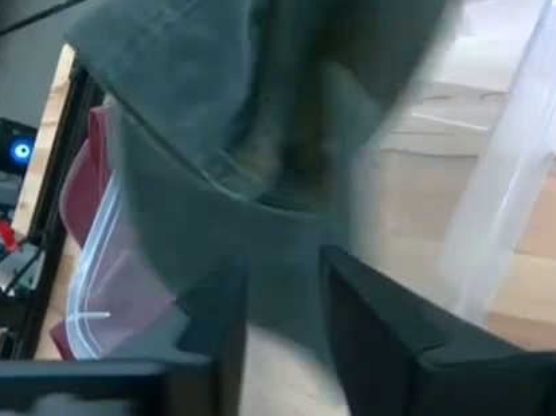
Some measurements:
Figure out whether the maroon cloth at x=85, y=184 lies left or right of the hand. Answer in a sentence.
For alignment with the maroon cloth at x=85, y=184, the direction of travel is left.
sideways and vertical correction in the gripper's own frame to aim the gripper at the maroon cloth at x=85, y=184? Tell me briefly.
Move the gripper 0.190 m left and 0.102 m down.
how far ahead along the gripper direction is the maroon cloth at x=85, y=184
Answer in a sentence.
Along the tool axis, the maroon cloth at x=85, y=184 sits beyond the tool tip by 0.357 m.
